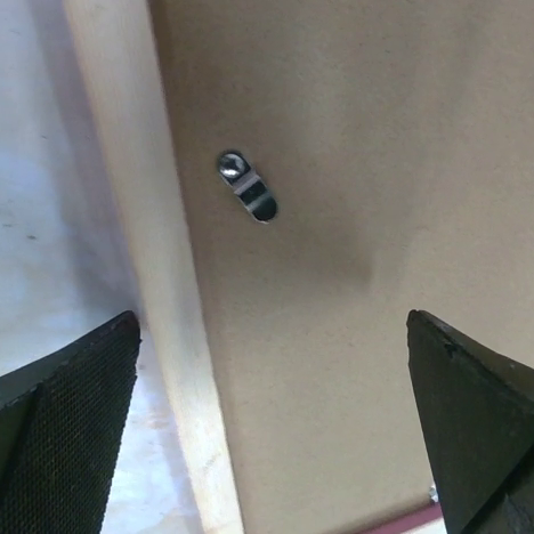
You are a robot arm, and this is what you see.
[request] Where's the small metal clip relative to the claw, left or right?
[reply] left
